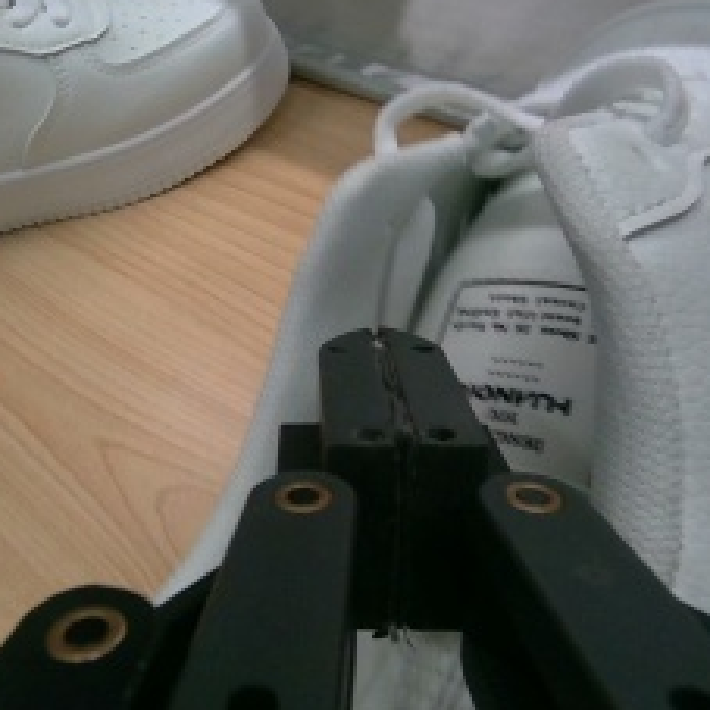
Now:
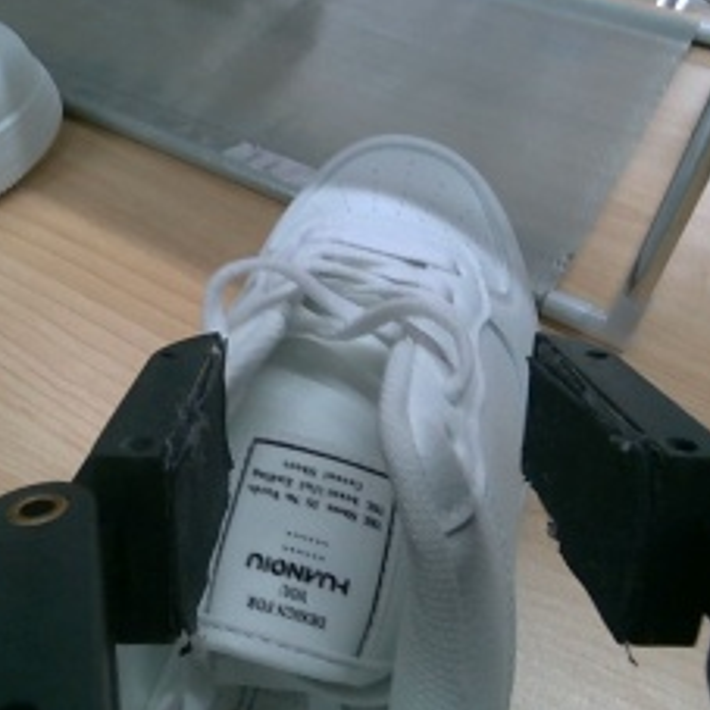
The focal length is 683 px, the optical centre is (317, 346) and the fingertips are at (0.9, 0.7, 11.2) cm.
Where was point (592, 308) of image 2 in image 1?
out of view
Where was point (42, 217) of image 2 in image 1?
[275, 174]
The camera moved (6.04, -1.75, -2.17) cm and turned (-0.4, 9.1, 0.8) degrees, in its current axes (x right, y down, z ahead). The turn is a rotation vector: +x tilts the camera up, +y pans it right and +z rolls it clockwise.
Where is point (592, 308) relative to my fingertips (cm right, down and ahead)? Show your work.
Match in image 1: out of view, so can't triangulate
Depth ≈ 26.9 cm
Right of the camera = (x − centre x) × depth / focal length = (592 − 317) × 26.9 / 683 = 10.8 cm
Down from the camera = (y − centre y) × depth / focal length = (308 − 346) × 26.9 / 683 = -1.5 cm
Offset = (right, down, depth) − fingertips = (10.8, -1.5, 26.9) − (0.9, 0.7, 11.2) = (9.9, -2.2, 15.7) cm
Between the fingers? no
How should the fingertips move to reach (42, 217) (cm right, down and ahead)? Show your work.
Match in image 1: (275, 174)
Lens distortion: small
With the camera's turn undone = (275, 174) rotated by (0.4, -9.1, -0.8) degrees = (161, 166)
Shift in x = 161 − 42 = 119 px
Pixels from centre = 161 − 317 = -156 px
Depth = (focal length × move right − pixels from centre × move ahead) / shift = (683 × 6.04 − (-156) × (-2.17)) / 119 = (4125.32 − 338.52) / 119 = 3786.8 / 119 = 31.8 cm
Right of the camera = (x − centre x) × depth / focal length = (42 − 317) × 31.8 / 683 = -12.8 cm
Down from the camera = (y − centre y) × depth / focal length = (217 − 346) × 31.8 / 683 = -6.0 cm
Offset = (right, down, depth) − fingertips = (-12.8, -6.0, 31.8) − (0.9, 0.7, 11.2) = (-13.7, -6.7, 20.6) cm
Between the fingers? no
